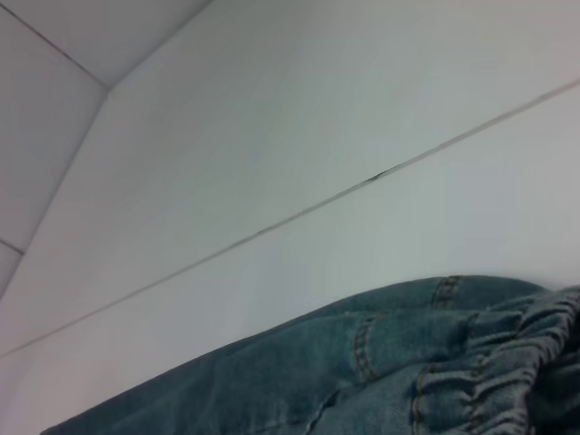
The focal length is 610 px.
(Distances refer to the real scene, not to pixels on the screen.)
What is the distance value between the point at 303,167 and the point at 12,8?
81.4 centimetres

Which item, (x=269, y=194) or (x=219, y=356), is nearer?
(x=219, y=356)

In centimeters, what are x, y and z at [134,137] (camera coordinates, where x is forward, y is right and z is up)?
(90.1, -22.6, 11.7)

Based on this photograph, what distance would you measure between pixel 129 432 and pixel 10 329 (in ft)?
1.44

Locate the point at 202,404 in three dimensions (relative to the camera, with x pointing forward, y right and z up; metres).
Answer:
(0.374, -0.052, -0.113)

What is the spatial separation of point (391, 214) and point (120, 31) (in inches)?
33.21

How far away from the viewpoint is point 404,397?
219 millimetres

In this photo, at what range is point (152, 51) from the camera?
1.10 meters

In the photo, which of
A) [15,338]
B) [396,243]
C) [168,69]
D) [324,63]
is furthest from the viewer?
[168,69]

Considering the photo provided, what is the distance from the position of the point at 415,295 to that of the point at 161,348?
259mm

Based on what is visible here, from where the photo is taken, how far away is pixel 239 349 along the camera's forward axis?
0.37m

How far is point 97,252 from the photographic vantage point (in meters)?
0.73

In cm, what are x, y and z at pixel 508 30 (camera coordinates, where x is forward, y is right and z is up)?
(39.9, 14.3, 12.2)

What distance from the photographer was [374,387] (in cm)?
24.5

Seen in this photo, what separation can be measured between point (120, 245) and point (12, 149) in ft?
1.42

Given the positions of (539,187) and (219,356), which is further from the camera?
(219,356)

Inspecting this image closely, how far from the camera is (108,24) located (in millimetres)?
1069

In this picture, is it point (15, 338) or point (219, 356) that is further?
point (15, 338)

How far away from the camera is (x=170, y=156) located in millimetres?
742

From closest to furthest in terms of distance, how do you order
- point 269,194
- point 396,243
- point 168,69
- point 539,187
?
point 539,187
point 396,243
point 269,194
point 168,69

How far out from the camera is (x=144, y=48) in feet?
3.60

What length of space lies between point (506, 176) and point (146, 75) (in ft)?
2.82

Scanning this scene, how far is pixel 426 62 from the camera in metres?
0.45
